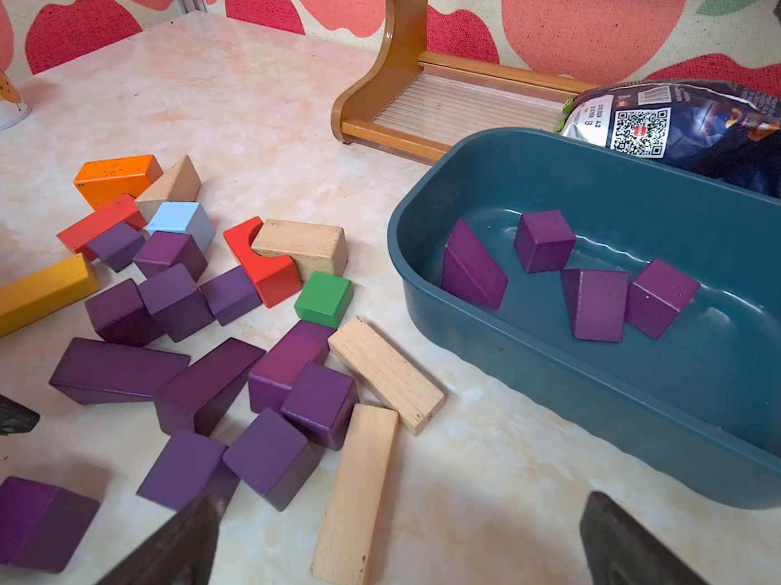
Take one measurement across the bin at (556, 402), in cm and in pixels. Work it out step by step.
True span ≈ 16.4 cm
Edges: (630, 454), (716, 181)
Span in pixels = √((716 - 630)² + (454 - 181)²) = 286 px
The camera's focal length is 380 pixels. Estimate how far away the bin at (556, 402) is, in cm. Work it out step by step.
Depth = focal length · true span / span in pixels = 380 · 16.4 / 286 = 21.8 cm
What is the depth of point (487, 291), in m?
0.254
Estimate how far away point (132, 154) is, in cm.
38.9
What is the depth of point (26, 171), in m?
0.375
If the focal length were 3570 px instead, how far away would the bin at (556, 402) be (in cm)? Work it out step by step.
Depth = focal length · true span / span in pixels = 3570 · 16.4 / 286 = 204.7 cm
